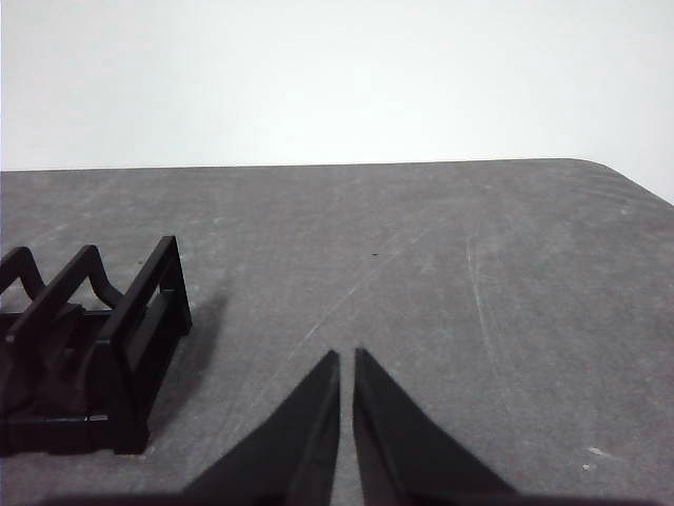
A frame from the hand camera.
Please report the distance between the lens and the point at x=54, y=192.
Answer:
62.2 centimeters
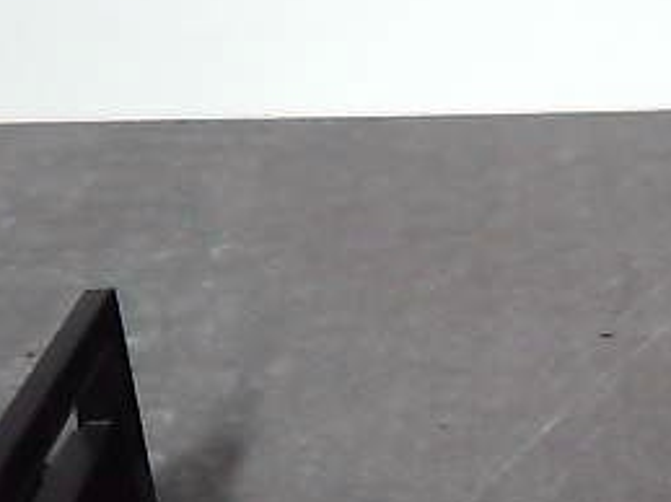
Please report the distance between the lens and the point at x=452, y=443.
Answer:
39.8 centimeters
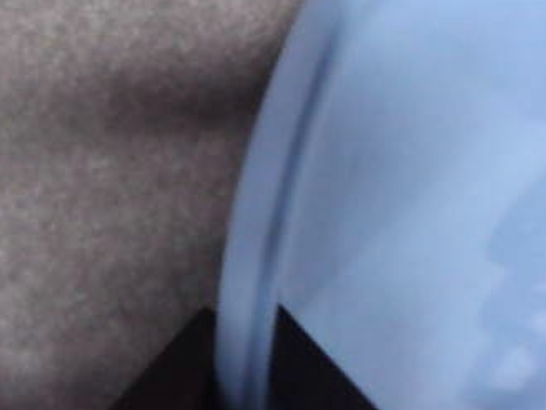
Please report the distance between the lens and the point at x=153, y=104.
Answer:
14.8 centimeters
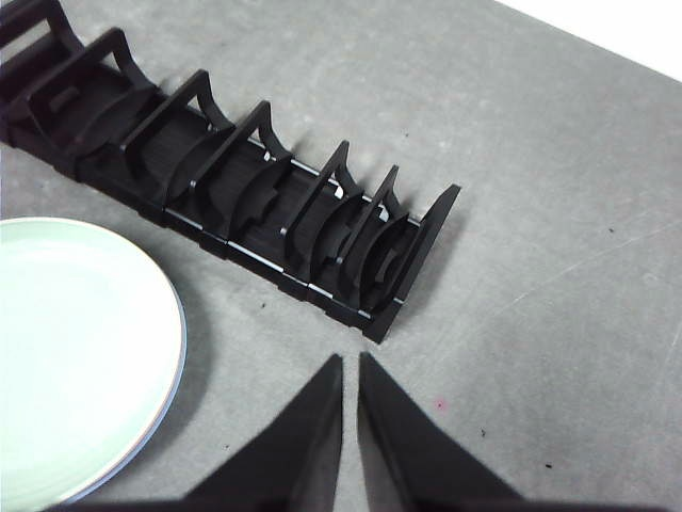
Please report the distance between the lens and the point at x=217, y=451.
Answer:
33.0 centimeters
